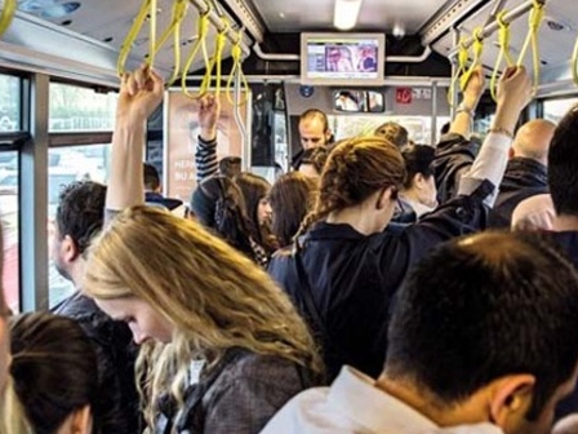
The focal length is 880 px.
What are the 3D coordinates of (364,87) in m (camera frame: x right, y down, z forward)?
(0.61, -1.06, 7.10)

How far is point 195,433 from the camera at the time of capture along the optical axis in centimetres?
146

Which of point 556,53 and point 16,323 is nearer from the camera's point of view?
point 16,323

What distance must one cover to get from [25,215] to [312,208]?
1472 millimetres

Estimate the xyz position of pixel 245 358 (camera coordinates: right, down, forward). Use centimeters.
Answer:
(-7, 23, 145)

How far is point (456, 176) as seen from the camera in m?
2.80

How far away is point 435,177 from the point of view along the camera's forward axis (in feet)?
10.6

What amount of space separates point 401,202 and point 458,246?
2.11 metres

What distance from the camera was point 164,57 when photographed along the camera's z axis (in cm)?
562

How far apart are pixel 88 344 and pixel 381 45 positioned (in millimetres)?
5287

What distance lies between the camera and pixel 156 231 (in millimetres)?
1540

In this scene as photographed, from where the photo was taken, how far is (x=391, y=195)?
2.25 metres

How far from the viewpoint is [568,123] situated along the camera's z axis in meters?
1.54

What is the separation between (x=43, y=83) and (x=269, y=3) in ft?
7.12

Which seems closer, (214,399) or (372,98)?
(214,399)

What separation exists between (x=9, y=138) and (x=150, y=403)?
1933 mm

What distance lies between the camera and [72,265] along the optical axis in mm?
2111

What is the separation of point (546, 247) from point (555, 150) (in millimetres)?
534

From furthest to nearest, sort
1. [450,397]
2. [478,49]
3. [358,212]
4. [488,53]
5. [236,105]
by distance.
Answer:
[488,53] > [236,105] > [478,49] > [358,212] > [450,397]

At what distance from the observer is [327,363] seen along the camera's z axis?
2.13 meters

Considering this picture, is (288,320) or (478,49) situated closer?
(288,320)

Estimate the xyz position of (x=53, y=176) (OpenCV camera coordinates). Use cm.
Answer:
(-98, -17, 372)

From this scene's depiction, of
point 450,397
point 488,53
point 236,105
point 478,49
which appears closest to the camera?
point 450,397
